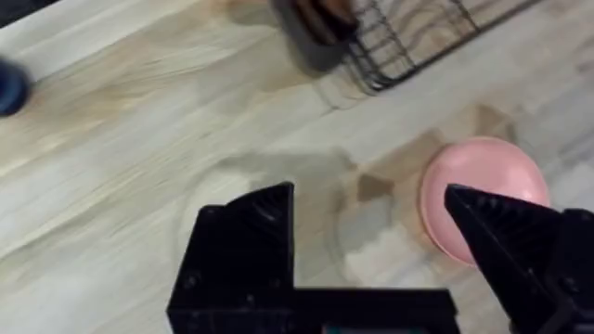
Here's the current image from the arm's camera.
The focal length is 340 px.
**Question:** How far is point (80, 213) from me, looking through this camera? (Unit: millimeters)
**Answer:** The z-distance from the camera to point (80, 213) is 443 mm.

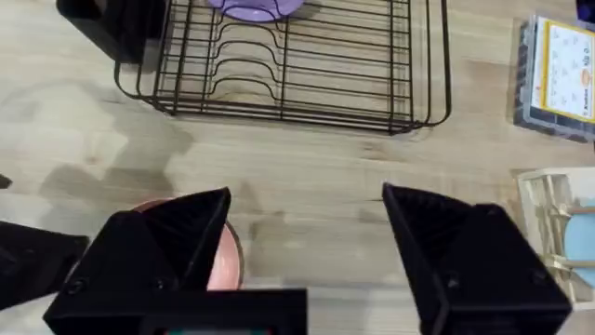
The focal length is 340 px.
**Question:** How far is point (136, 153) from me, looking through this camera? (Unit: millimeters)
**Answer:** The z-distance from the camera to point (136, 153) is 457 mm.

